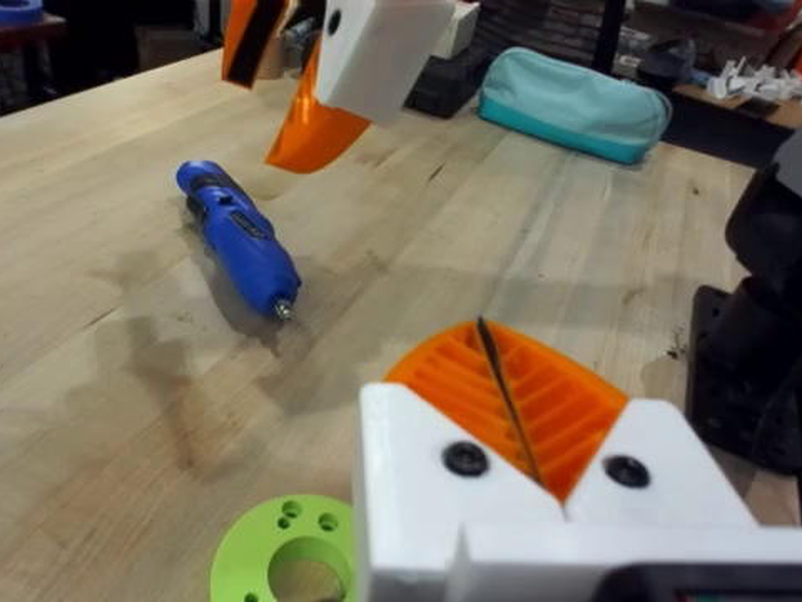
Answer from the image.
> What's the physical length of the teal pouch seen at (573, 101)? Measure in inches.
about 9.3 inches
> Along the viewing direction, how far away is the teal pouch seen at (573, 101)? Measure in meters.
about 0.779 meters
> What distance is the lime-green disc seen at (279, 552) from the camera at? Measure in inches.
about 11.5 inches
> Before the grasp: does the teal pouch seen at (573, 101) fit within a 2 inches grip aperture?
no
